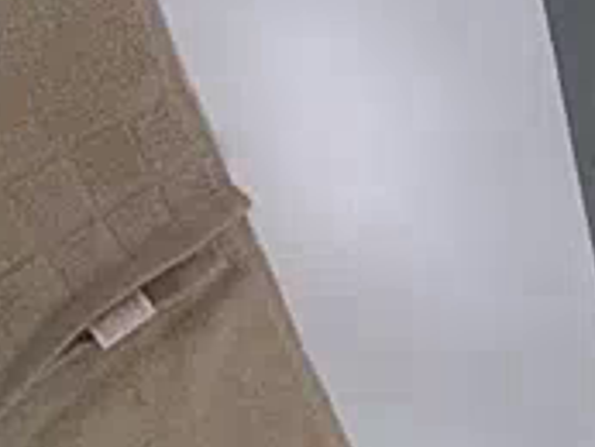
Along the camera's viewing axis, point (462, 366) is 20.2 inches out.
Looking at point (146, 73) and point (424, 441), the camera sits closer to point (146, 73).
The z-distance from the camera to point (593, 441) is 25.8 inches.
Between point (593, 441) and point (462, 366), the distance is 8.7 inches.
